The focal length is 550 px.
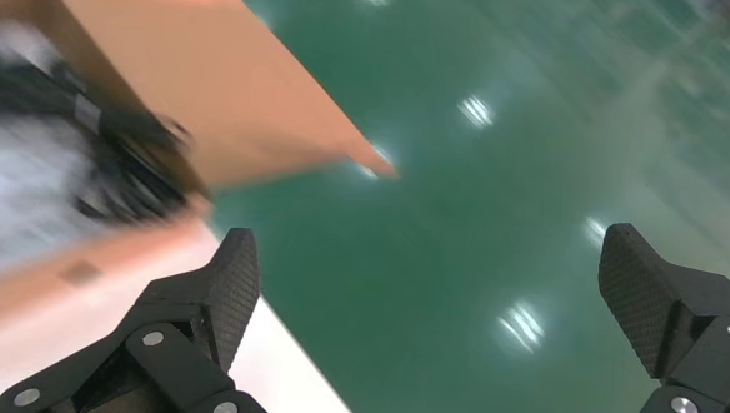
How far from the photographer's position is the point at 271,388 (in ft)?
1.246

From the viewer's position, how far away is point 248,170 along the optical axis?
16.36 inches

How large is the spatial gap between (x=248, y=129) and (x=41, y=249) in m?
0.169

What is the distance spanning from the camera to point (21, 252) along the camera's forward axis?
0.349m

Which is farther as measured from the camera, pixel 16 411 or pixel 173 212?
pixel 173 212

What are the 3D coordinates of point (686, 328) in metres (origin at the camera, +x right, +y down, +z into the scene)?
(0.065, 0.025, 0.105)

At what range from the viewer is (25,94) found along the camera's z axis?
40.5 cm

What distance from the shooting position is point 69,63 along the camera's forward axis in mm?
435

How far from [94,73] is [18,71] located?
0.049 meters

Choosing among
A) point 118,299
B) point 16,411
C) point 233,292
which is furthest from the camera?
point 118,299

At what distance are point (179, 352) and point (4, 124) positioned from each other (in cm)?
38.0

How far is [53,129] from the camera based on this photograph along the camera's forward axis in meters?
0.410

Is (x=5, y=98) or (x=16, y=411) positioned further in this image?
(x=5, y=98)

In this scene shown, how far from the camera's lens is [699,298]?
108mm

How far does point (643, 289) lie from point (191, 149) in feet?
1.106

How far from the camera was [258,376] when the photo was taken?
14.99 inches

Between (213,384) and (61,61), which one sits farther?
(61,61)

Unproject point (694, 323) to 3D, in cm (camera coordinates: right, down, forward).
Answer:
(6.6, 2.3, 10.4)

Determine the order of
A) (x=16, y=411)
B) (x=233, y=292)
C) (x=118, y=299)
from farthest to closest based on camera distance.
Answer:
(x=118, y=299)
(x=233, y=292)
(x=16, y=411)

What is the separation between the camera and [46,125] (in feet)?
1.343

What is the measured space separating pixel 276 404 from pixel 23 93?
0.285m

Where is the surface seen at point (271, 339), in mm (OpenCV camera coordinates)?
(-67, 97, 402)
